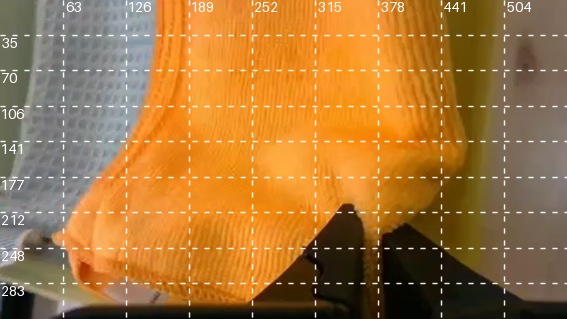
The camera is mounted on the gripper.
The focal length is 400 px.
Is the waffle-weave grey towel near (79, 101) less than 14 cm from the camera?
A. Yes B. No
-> B.
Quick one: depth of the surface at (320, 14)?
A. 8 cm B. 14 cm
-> B.
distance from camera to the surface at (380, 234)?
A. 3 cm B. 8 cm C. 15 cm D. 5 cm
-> B.
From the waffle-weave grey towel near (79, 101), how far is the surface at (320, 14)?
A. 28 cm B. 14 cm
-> B.
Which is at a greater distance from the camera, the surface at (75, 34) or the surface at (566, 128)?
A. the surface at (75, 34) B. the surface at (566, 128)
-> A.
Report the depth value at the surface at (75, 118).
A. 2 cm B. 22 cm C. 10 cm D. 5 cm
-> B.
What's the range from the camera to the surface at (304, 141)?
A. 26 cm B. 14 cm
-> B.
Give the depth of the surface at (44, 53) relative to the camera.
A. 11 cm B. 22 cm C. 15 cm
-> B.
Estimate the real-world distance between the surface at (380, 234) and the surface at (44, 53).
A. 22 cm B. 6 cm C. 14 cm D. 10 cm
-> A.
